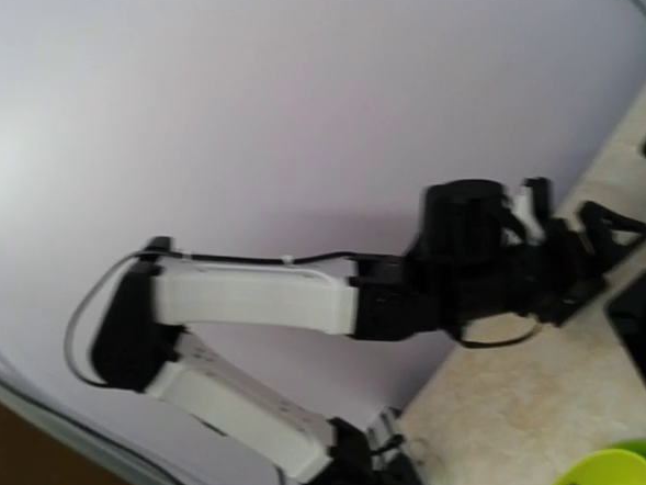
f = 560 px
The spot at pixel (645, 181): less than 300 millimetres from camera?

No

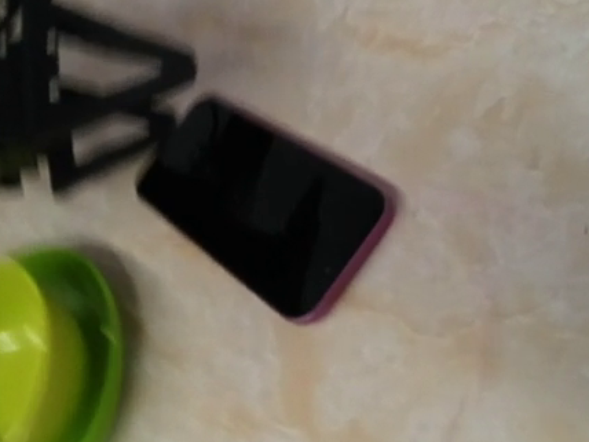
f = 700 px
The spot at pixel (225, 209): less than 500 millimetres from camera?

Yes

